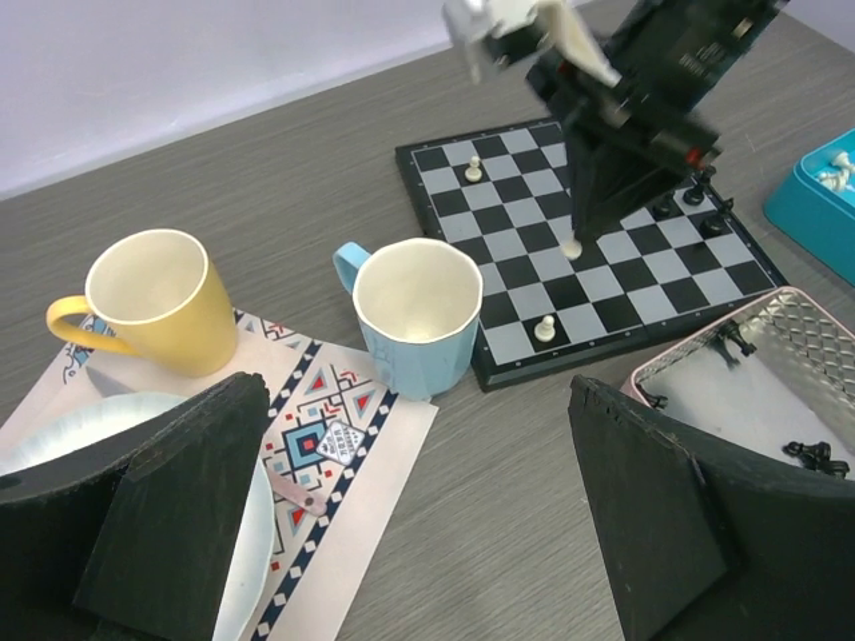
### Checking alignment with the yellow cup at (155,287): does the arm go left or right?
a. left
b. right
a

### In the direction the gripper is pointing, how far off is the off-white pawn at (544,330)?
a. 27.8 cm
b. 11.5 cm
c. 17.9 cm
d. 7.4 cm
c

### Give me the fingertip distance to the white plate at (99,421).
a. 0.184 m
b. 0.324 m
b

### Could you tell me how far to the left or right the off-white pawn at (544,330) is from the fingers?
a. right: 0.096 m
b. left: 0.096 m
a

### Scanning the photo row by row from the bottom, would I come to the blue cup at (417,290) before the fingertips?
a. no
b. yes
a

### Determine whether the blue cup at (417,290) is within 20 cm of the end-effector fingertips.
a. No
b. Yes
a

